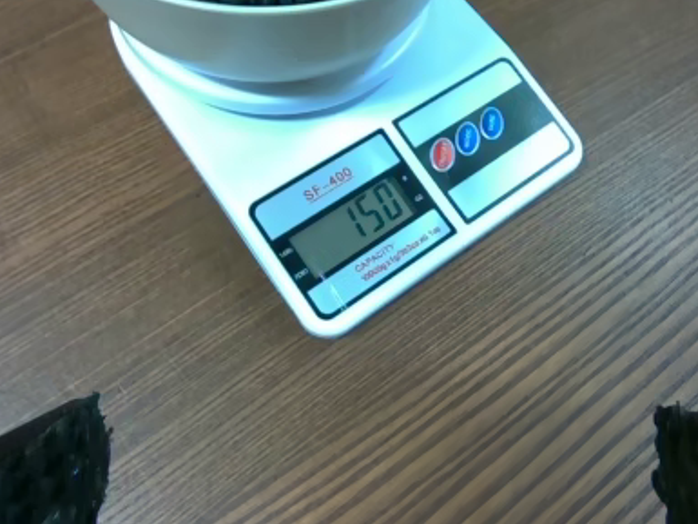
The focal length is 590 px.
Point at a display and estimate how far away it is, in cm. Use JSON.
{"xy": [363, 225], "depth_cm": 24.1}
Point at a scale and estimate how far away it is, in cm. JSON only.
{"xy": [439, 53], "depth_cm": 27.1}
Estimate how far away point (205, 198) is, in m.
0.258
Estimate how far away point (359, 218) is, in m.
0.241
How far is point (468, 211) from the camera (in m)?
0.252
